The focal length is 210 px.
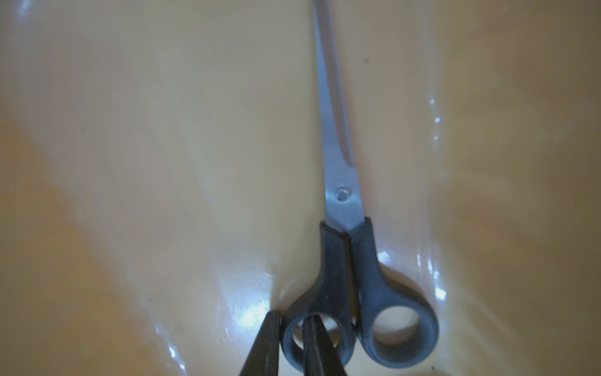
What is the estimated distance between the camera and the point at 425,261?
8.5 centimetres

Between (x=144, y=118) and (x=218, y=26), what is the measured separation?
0.04 meters

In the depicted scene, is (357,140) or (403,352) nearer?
(357,140)

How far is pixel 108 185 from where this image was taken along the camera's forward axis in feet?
0.29

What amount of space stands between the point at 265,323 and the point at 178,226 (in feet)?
0.17

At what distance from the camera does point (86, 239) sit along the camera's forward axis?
9.5 centimetres

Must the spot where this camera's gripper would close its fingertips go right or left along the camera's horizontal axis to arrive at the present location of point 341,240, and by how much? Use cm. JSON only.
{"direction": "right", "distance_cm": 1.8}

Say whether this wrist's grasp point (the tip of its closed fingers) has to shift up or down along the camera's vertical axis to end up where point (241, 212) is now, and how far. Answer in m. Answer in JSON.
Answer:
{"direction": "up", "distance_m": 0.044}

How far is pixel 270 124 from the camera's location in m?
0.08

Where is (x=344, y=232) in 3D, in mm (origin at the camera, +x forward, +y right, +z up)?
(84, 21, -14)

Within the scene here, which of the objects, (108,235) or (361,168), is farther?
(108,235)

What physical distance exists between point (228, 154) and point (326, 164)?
0.04 meters

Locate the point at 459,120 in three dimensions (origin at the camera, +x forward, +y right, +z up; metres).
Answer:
(0.068, 0.054, 0.023)

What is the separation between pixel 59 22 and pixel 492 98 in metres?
0.15

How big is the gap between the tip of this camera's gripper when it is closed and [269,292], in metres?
0.01

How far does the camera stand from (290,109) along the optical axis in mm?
74

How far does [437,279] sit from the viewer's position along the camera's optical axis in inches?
3.43

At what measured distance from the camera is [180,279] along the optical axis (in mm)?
100

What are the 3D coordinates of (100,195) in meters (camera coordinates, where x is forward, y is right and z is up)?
(0.091, -0.084, 0.000)

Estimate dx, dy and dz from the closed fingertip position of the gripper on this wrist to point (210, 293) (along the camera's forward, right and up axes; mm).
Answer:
(6, -40, 7)

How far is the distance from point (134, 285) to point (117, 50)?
9.6 centimetres

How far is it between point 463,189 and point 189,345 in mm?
144

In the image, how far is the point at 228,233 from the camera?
0.298 feet

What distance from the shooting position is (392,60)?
0.07 meters

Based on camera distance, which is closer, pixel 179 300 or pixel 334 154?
pixel 334 154
